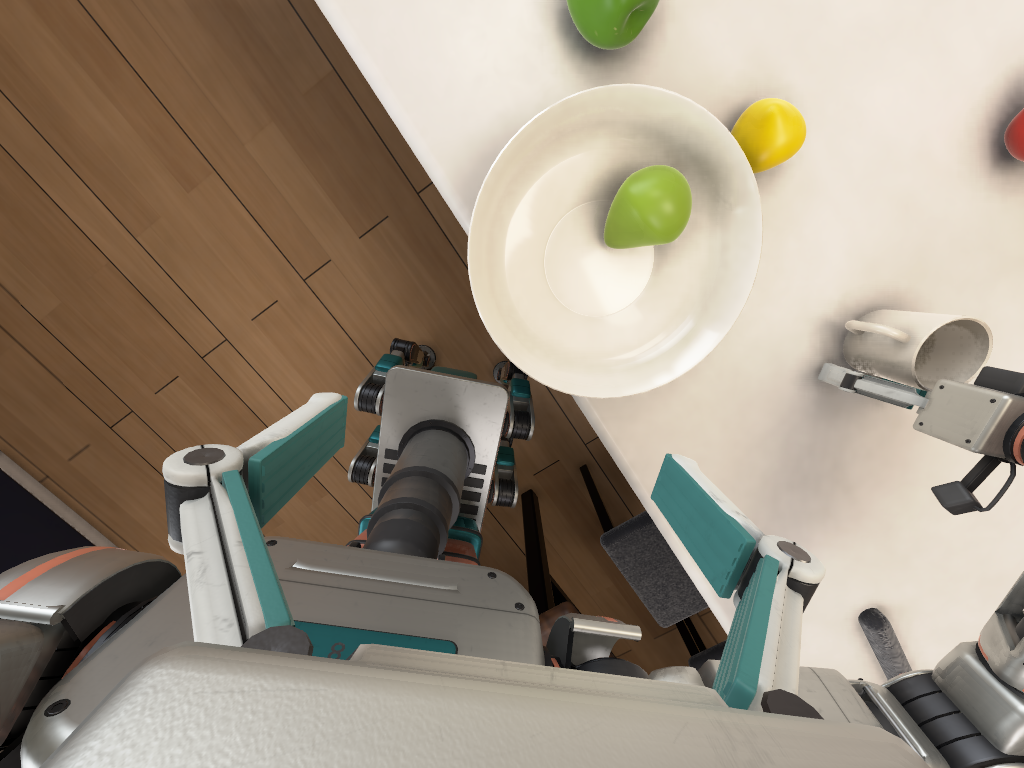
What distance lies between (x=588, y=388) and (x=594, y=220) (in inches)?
8.10

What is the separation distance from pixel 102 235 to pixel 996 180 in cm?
220.4

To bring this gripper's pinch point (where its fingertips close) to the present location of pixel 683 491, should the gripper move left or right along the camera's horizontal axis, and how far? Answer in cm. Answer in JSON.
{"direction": "right", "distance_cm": 7.3}

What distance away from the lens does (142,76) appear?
1158mm

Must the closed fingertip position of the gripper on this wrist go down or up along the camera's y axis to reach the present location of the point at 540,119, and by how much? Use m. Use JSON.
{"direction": "up", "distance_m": 0.289}

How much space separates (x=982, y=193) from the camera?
0.460 m

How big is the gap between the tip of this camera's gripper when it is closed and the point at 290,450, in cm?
8.6

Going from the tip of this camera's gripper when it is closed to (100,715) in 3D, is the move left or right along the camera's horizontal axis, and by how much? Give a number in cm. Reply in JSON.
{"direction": "left", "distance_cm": 3.7}

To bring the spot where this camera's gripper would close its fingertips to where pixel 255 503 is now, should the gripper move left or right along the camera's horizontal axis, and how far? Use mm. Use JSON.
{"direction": "left", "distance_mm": 73}

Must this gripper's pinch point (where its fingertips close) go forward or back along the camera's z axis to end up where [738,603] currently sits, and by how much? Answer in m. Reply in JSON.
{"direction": "back", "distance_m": 0.050}

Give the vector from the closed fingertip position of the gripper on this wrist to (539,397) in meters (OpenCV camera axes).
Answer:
(0.114, 0.025, 1.331)

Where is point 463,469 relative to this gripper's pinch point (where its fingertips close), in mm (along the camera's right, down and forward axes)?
(-109, 167, 681)

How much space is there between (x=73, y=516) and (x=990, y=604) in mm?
2899

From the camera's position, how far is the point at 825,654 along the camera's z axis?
2.255 feet

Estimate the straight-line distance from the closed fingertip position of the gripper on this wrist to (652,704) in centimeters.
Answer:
12.6

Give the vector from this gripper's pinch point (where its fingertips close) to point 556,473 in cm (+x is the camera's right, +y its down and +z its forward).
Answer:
(19.5, 35.9, 143.6)

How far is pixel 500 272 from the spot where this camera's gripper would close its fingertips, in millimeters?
325

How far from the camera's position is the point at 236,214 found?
127.9 centimetres

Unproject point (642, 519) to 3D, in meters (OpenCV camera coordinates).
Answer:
(0.398, 0.413, 1.128)

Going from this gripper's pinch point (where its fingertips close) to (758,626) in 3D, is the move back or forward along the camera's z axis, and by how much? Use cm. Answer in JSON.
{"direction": "back", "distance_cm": 8.6}
